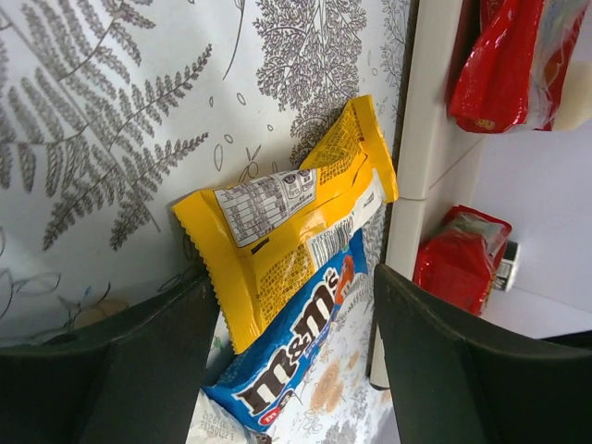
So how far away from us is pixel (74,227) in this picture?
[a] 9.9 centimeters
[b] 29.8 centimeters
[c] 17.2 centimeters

[a]

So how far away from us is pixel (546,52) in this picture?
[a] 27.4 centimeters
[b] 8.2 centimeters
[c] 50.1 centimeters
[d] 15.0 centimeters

[a]

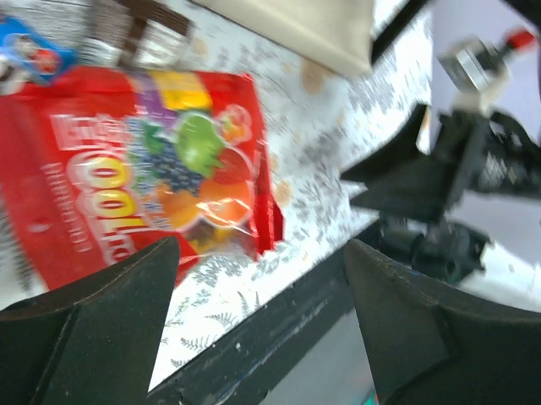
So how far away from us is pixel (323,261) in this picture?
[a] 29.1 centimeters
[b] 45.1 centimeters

[b]

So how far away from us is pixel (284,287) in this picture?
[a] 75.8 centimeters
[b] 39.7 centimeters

[b]

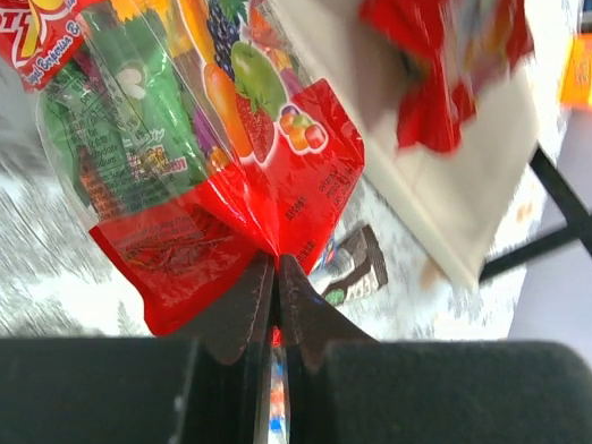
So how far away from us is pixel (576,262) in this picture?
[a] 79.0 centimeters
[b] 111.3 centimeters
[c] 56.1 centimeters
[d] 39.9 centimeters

[a]

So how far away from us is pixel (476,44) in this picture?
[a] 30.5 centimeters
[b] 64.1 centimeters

[a]

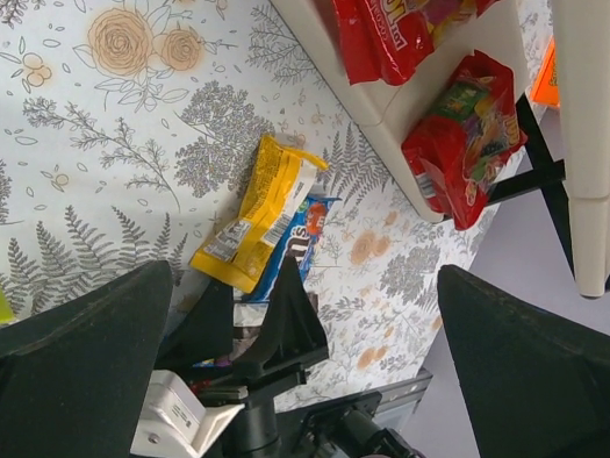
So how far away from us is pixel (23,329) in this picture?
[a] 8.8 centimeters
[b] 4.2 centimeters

[a]

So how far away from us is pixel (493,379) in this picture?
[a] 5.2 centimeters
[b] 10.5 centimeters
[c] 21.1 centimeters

[b]

